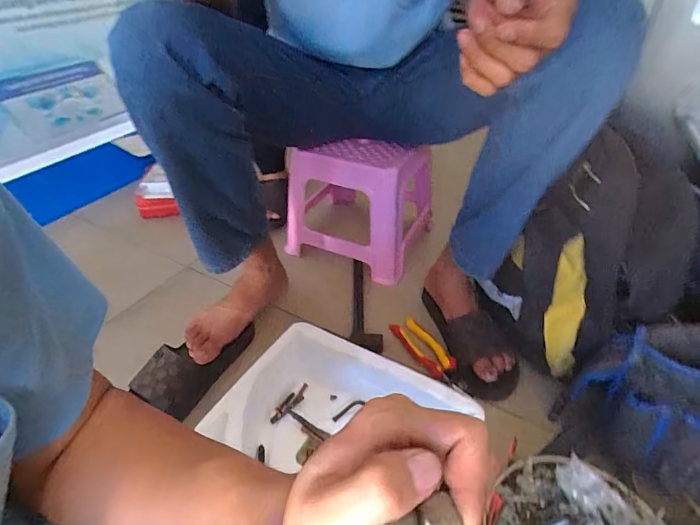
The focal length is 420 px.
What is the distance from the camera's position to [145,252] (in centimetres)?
97.8

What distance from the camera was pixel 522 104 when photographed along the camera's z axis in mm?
532

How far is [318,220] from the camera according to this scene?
132.5 cm

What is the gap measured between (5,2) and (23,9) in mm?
64

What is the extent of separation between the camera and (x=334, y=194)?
3.979 ft

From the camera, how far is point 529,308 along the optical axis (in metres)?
0.667

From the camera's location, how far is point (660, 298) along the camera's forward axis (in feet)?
1.816

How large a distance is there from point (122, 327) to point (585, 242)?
77.7 cm

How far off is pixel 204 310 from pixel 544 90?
65.5 cm

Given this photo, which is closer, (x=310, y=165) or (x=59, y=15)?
(x=310, y=165)

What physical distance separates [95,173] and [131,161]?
0.127 meters

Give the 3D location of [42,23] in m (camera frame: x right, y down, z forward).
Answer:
(-0.842, -0.654, 1.153)

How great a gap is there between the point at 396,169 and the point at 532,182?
26.4 centimetres

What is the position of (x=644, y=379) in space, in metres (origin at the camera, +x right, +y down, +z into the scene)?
(0.382, 0.151, 0.547)

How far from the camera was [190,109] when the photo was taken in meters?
0.512

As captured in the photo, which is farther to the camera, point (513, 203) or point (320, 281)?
point (320, 281)

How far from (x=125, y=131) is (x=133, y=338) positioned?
0.664 metres

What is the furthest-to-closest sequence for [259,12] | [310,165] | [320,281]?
[320,281]
[310,165]
[259,12]

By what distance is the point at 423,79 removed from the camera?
70.3 centimetres

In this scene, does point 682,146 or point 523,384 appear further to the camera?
point 682,146

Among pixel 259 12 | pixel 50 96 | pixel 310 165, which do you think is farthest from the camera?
pixel 50 96

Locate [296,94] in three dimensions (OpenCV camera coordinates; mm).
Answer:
(-100, -318, 796)

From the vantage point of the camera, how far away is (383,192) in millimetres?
838
